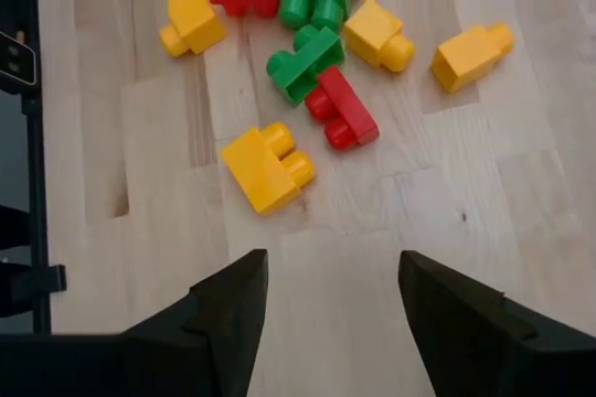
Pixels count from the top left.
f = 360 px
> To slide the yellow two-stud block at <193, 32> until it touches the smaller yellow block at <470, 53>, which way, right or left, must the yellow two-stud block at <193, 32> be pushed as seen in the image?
right
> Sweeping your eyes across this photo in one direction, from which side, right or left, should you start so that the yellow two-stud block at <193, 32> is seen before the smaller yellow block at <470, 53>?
left
